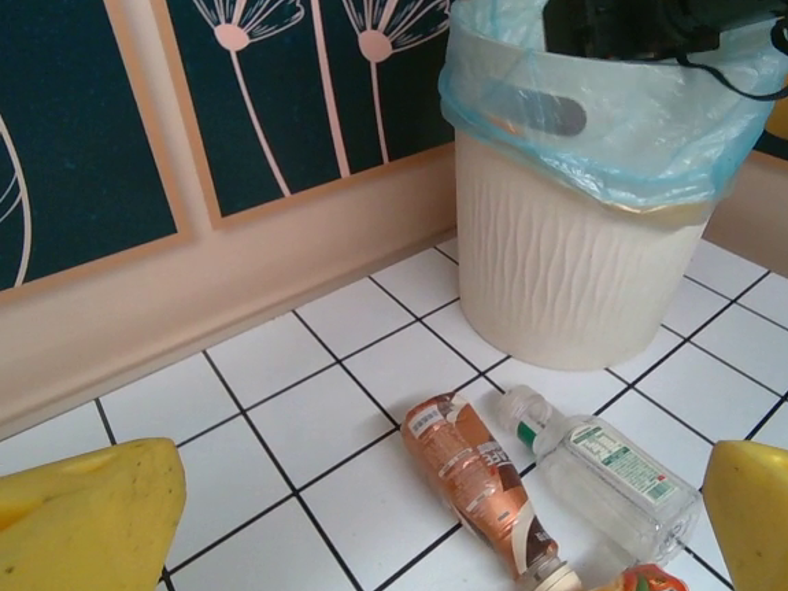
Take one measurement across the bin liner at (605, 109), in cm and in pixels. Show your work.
Physical span ≈ 23.2 cm
Edges: (451, 30), (734, 176)
Span in pixels = √((734 - 451)² + (176 - 30)²) = 318 px
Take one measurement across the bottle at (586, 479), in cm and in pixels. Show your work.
Physical span ≈ 6.8 cm
Edges: (567, 505), (620, 433)
Span in pixels = √((620 - 567)² + (505 - 433)²) = 89 px
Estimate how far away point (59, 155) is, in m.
0.424
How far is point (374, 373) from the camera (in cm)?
52.5
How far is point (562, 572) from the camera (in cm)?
34.5
